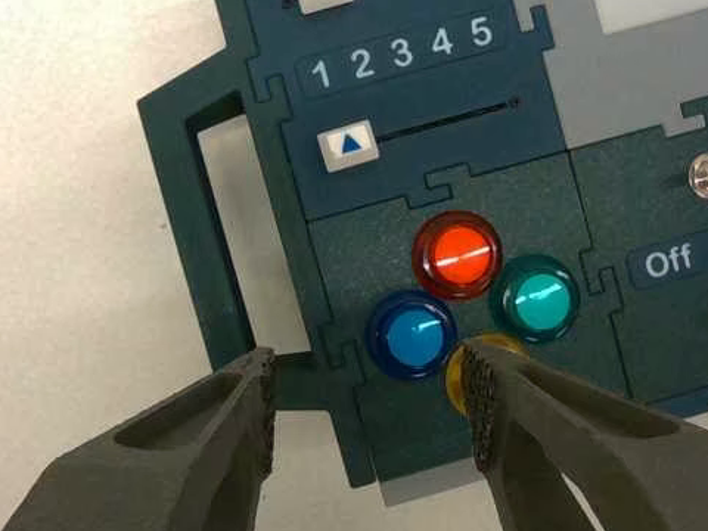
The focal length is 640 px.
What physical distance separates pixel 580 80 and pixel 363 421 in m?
0.154

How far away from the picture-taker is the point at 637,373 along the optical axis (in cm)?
25.0

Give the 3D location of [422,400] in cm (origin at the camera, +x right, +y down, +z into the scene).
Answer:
(2.6, 5.1, 24.3)

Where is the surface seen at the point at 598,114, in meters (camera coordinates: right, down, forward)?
(0.093, -0.058, 0.246)

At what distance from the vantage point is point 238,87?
23.6 centimetres

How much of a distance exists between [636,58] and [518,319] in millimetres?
111

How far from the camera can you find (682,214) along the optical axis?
25.0 centimetres

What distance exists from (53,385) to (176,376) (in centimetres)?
6.3

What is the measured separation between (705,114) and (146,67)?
0.829 feet

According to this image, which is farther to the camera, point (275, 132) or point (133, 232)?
point (133, 232)

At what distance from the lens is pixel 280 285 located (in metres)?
0.317

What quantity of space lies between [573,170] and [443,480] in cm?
12.8

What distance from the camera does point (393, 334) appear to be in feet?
0.765

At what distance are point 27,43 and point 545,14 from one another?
0.814 ft

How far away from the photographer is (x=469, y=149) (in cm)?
24.3

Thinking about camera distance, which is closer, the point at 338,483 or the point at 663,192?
the point at 663,192

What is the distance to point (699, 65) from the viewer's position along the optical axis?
0.815ft

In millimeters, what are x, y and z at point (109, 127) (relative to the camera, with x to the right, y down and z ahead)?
(-124, -70, 317)

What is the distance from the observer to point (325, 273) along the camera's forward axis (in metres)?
0.240

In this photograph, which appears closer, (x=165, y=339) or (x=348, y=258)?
(x=348, y=258)

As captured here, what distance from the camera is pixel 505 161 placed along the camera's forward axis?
24.4 centimetres
